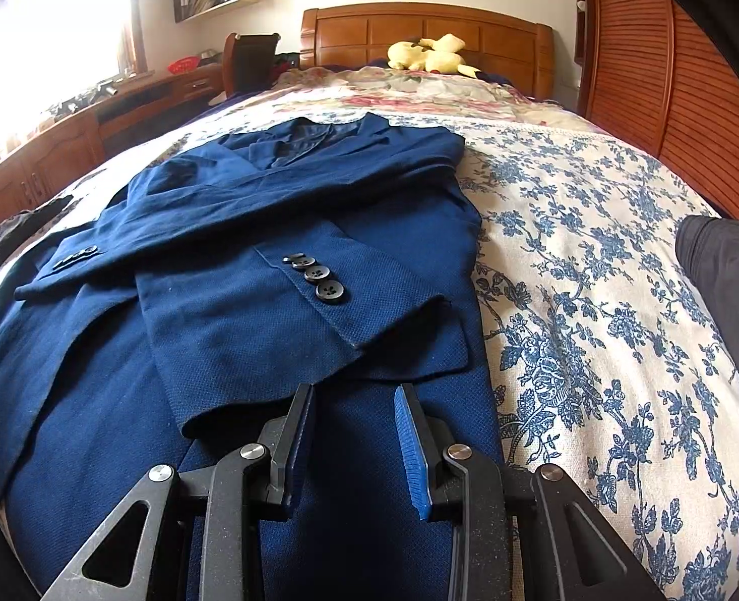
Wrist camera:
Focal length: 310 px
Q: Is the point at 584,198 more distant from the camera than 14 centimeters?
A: yes
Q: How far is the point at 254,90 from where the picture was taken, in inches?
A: Depth: 45.4 inches.
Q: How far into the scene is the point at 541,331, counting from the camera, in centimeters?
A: Its depth is about 16.1 centimeters.
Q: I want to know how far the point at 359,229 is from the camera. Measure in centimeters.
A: About 22.1 centimeters from the camera.
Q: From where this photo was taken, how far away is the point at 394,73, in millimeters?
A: It's 1210 millimeters away.
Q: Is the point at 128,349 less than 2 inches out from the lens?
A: no
